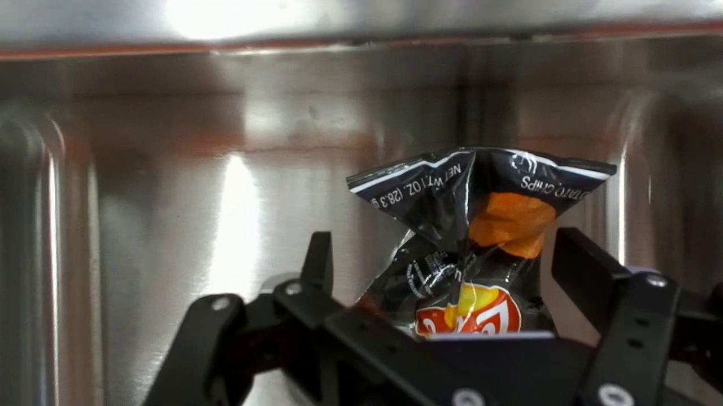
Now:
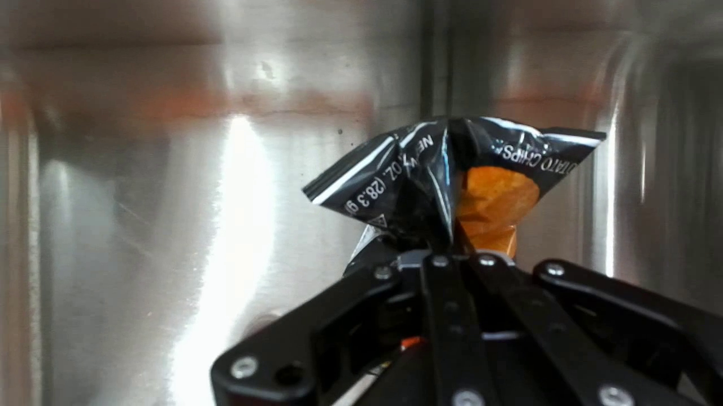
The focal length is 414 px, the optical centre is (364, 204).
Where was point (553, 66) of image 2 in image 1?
[569, 110]
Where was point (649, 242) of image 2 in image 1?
[655, 267]
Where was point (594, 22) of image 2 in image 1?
[607, 75]
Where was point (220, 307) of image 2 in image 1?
hidden
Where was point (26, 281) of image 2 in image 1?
[87, 305]
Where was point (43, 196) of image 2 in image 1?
[101, 226]
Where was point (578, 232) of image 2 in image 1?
hidden
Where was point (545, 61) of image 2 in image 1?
[562, 105]
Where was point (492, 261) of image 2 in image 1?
on the gripper
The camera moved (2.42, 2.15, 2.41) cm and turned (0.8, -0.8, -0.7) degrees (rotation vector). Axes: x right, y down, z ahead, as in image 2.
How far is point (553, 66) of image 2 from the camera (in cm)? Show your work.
In image 1: (569, 110)
Lens distortion: small
Corrected for the turn = (569, 110) rotated by (-0.8, 0.8, 0.7) degrees = (577, 118)
Shift in y = 118 - 66 = 52 px
Pixels from centre = 118 - 204 = -86 px
Depth = (focal length × move down - pixels from centre × move ahead) / shift = (414 × 2.15 - (-86) × 2.41) / 52 = (890.1 - (-207.26)) / 52 = 1097.36 / 52 = 21.1 cm
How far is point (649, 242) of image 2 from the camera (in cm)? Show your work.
In image 1: (655, 267)
Lens distortion: small
Corrected for the turn = (655, 267) rotated by (-0.8, 0.8, 0.7) degrees = (664, 277)
Shift in y = 277 - 242 = 35 px
Pixels from centre = 277 - 204 = 73 px
Depth = (focal length × move down - pixels from centre × move ahead) / shift = (414 × 2.15 - 73 × 2.41) / 35 = (890.1 - 175.93) / 35 = 714.17 / 35 = 20.4 cm
